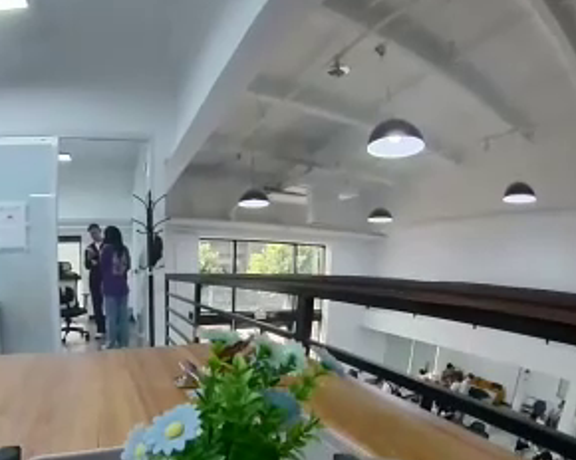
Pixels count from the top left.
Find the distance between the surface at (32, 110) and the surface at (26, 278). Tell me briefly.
1.74 m
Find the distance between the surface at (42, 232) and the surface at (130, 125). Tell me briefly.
1.40 m
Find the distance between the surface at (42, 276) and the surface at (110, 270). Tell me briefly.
1.02 m
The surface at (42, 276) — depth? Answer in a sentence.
I'd estimate 2.14 m.
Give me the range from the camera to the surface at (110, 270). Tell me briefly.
Around 3.15 m.
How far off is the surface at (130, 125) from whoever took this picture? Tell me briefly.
2.81 m, roughly.
